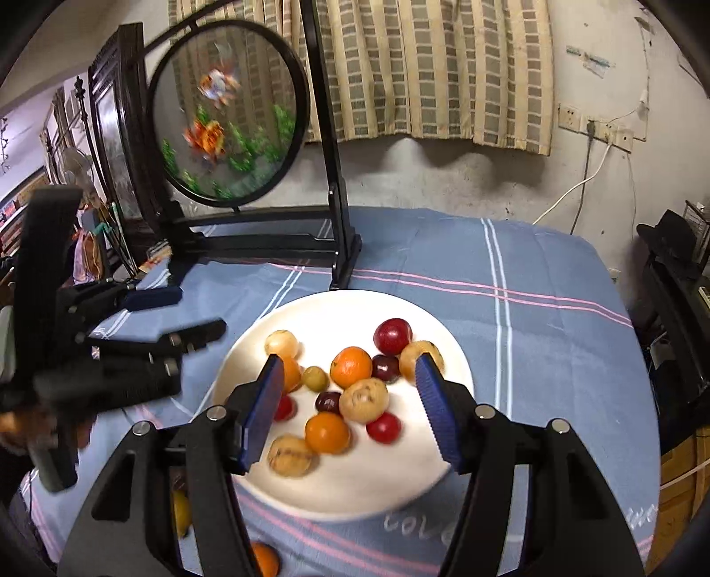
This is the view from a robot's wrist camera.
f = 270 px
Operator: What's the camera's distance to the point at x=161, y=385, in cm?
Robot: 10.7 centimeters
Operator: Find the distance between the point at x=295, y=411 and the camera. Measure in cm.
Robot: 25.1 centimeters
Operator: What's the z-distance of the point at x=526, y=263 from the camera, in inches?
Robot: 13.9 inches
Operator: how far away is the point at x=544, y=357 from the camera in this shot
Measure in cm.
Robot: 24.1 centimeters
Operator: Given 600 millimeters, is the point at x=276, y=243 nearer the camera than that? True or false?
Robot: true
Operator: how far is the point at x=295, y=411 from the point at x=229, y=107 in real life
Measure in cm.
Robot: 38.5 centimeters
